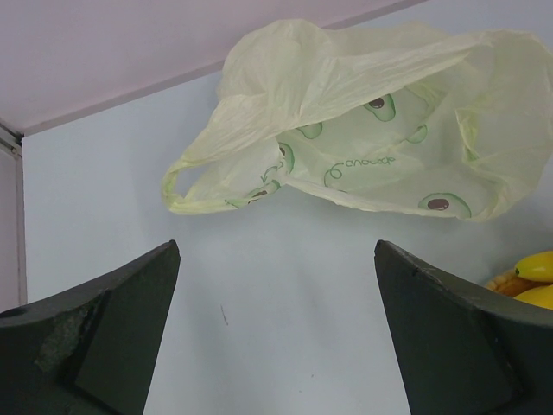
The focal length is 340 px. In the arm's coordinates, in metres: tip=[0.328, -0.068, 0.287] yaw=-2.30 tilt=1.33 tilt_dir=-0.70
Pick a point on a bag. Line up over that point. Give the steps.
Bag: at (363, 130)
Spot straight below the gripper: (298, 323)
Offset right in the picture ≈ 0.103 m
Offset up in the picture ≈ 0.263 m
Picture right, in the arm's axes = (cos(yaw), sin(yaw)) = (cos(-2.30), sin(-2.30)) = (-0.666, -0.746)
Picture up, in the arm's axes = (-sin(yaw), cos(yaw)) = (0.746, -0.666)
Move = offset right × picture right + offset up × picture up = 0.103 × (-0.666, -0.746) + 0.263 × (0.746, -0.666) = (0.128, -0.252) m
Target = tip + move = (0.328, -0.068) + (0.128, -0.252) = (0.456, -0.320) m
Distance to move = √(0.128² + (-0.252)²) = 0.283 m
Lined up already (within 0.02 m)? 0.283 ≥ 0.02, so no
